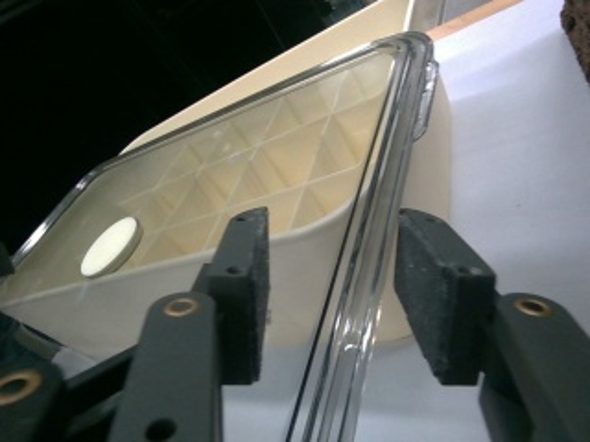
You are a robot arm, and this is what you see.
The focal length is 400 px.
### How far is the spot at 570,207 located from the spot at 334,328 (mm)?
132 millimetres

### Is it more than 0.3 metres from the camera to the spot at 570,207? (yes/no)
no

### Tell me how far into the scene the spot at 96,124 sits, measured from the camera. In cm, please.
112.6 centimetres

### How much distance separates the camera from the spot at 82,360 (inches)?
11.2 inches

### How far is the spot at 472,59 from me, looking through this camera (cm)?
29.3 centimetres

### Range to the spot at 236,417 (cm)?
18.3 centimetres

